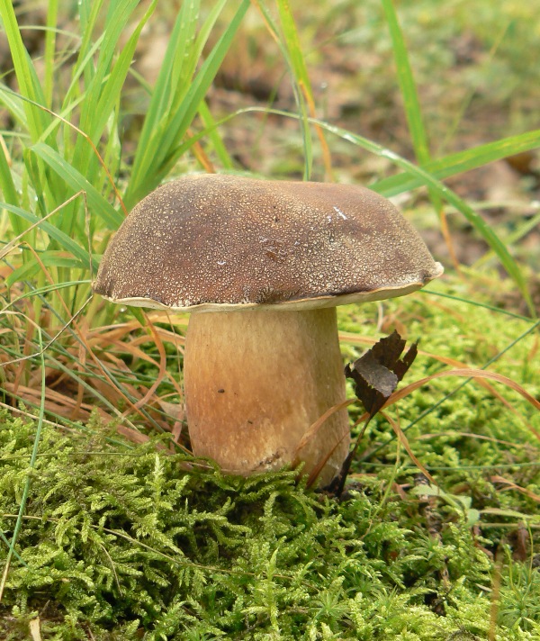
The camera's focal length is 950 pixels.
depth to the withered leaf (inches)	13
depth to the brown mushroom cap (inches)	12
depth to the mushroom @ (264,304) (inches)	12
